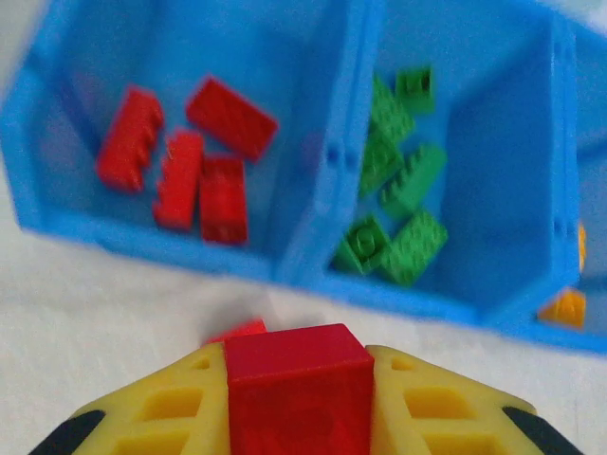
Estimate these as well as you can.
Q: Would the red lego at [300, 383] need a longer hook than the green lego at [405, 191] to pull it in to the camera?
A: No.
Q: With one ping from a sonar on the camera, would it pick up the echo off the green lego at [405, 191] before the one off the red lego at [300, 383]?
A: No.
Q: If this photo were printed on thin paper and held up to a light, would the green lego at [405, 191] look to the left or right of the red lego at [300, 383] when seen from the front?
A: Right.
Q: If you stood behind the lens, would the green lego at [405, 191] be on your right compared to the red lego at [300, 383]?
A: Yes.
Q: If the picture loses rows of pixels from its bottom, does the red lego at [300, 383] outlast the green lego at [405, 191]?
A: No.
